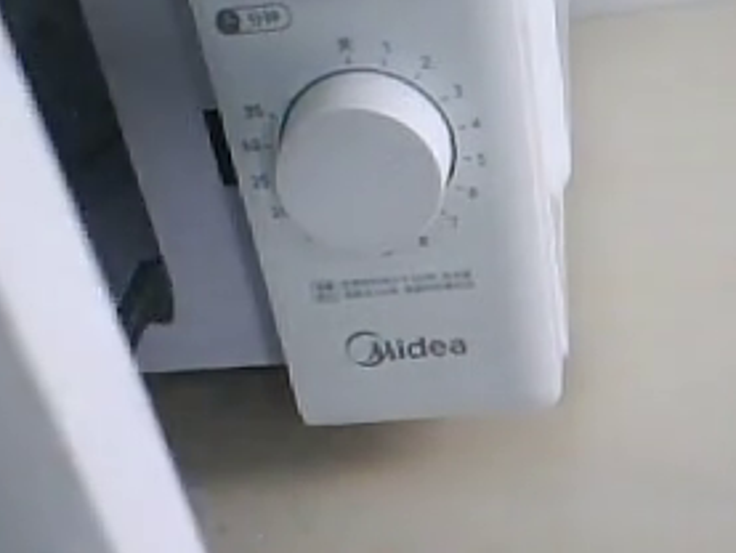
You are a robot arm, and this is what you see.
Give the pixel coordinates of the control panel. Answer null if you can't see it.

[458, 30]

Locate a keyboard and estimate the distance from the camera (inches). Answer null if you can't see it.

null

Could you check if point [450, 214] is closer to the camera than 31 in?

yes

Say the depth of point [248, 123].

13.4 in

